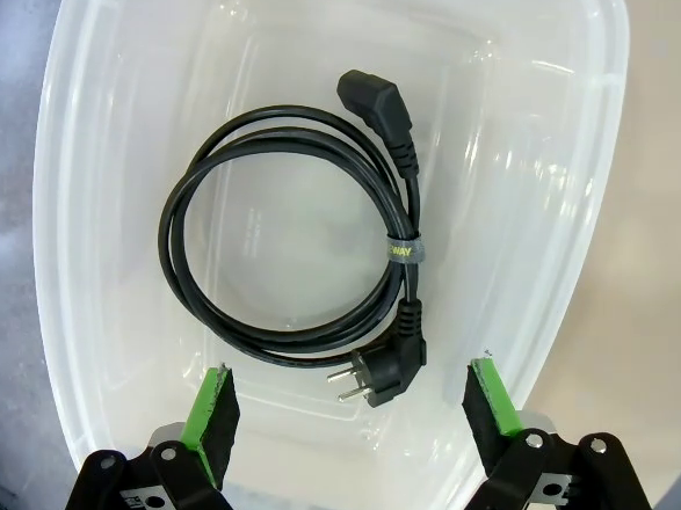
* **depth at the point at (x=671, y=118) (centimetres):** 21
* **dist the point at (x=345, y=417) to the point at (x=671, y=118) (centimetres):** 31
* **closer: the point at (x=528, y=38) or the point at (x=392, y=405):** point at (x=528, y=38)
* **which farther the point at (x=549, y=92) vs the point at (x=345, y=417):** point at (x=345, y=417)
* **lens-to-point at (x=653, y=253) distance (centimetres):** 24
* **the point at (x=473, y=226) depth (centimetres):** 25
